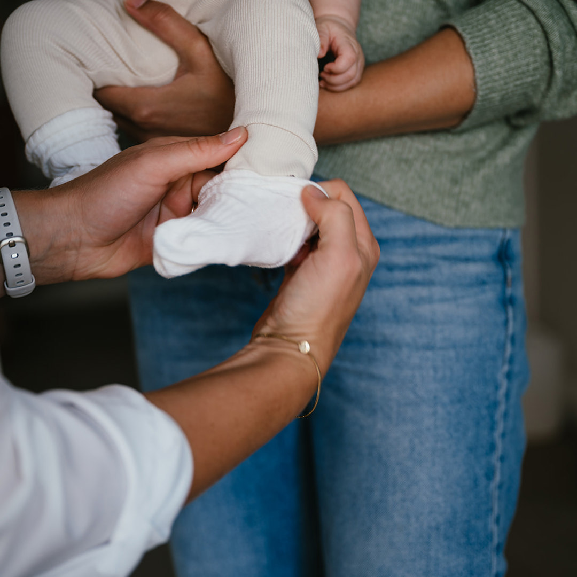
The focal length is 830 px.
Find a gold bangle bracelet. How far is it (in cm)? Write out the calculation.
Position in the image: (304, 351)
Edge pixels: (275, 332), (320, 395)
Span in pixels = sqrt((320 - 275)**2 + (395 - 332)**2) = 77 px
Physical span ~ 4.6 cm
Depth = focal length * physical span / span in pixels = 830 * 4.6 / 77 = 49.6 cm
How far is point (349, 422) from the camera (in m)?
0.64
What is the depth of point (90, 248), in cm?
58.6
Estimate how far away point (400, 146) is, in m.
0.63
